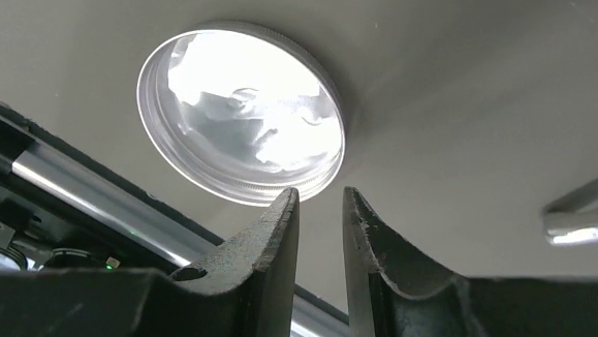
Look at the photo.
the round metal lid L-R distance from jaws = left by 3 cm
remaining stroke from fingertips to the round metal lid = 4 cm
